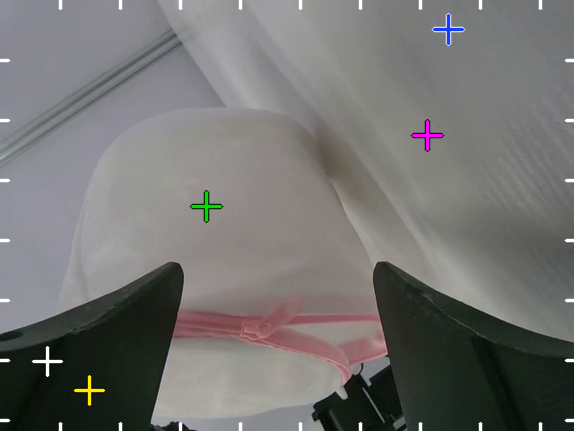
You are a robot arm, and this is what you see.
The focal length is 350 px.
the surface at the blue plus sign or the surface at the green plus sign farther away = surface at the green plus sign
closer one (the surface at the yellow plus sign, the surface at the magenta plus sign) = surface at the yellow plus sign
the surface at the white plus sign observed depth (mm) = 62
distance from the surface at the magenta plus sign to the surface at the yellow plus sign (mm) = 109
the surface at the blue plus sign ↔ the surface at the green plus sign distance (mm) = 127
